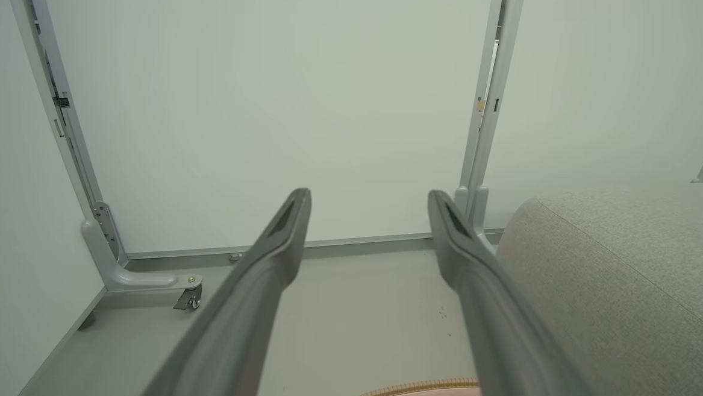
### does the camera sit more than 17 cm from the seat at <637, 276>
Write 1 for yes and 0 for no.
1

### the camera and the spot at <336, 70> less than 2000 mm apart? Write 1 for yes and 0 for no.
1

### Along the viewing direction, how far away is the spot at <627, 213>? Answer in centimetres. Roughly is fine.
about 50 cm

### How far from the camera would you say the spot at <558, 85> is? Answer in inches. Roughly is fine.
about 30 in

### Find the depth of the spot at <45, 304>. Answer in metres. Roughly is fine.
about 0.53 m

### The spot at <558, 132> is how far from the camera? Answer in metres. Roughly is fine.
about 0.83 m

